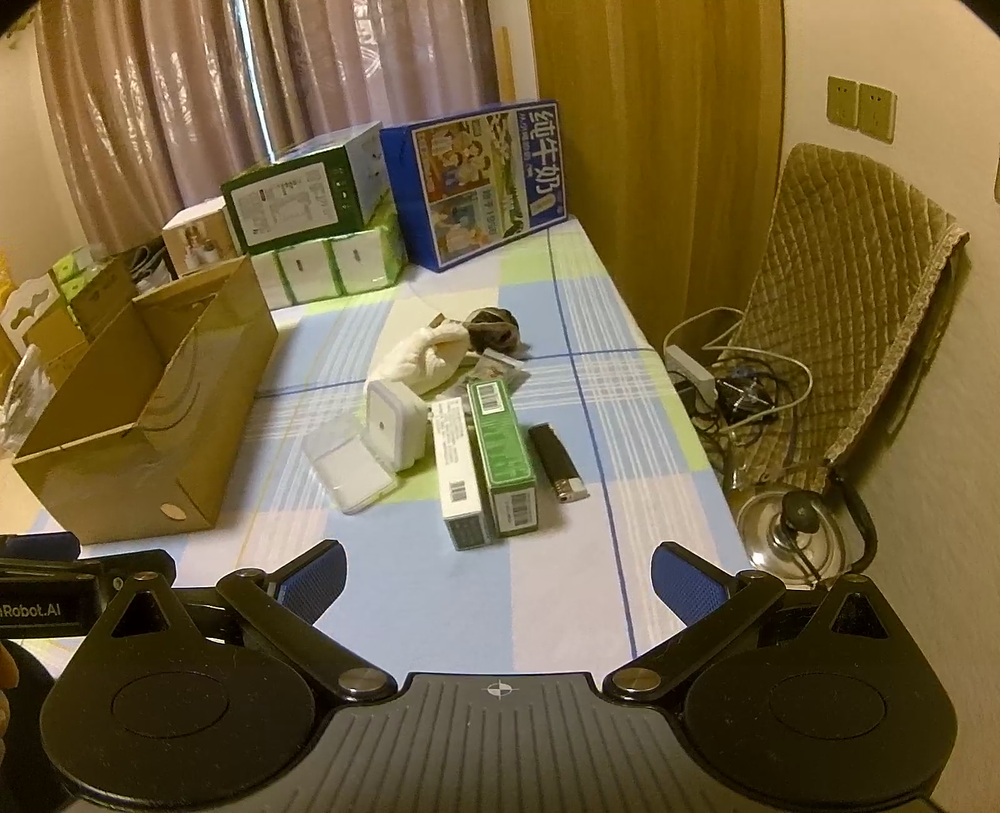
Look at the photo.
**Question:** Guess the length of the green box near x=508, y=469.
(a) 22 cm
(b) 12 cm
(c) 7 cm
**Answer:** b

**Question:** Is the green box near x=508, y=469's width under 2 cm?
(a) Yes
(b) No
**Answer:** b

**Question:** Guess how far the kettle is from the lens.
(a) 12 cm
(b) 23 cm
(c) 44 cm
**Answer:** c

